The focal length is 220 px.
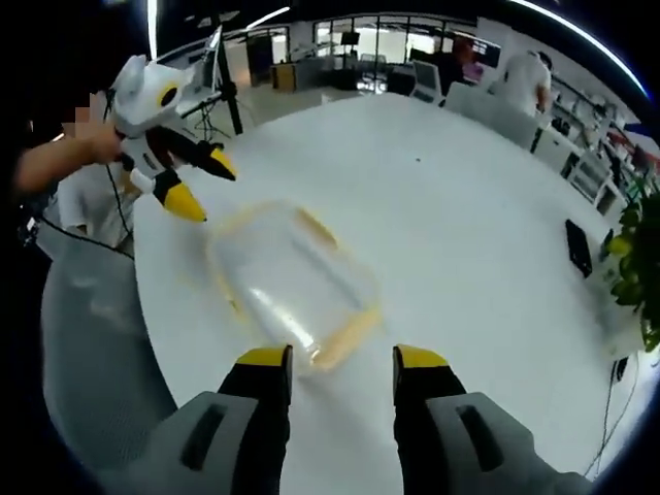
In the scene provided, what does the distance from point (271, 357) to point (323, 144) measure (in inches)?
19.18

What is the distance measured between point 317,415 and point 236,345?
116mm

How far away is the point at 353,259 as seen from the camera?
278mm

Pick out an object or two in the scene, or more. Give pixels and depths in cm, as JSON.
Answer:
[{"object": "container", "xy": [289, 284], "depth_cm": 25.8}]

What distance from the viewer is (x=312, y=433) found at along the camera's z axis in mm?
156

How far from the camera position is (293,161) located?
16.99 inches

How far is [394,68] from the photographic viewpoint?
3171 millimetres

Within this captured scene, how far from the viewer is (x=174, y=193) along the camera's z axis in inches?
6.32

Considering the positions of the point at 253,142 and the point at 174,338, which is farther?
the point at 253,142

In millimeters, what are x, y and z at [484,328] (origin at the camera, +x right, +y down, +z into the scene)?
(177, 94, 211)

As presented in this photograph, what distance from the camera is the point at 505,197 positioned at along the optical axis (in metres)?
0.362

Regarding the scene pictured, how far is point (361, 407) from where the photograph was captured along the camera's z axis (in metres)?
0.173

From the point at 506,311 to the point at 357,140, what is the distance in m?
0.474

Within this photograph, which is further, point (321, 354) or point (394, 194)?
point (394, 194)

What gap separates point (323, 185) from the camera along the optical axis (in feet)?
1.226

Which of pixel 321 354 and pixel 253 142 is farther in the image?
pixel 253 142

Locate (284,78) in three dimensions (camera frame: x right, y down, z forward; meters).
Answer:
(-1.184, -3.764, 3.573)

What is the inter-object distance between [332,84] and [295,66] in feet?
3.387
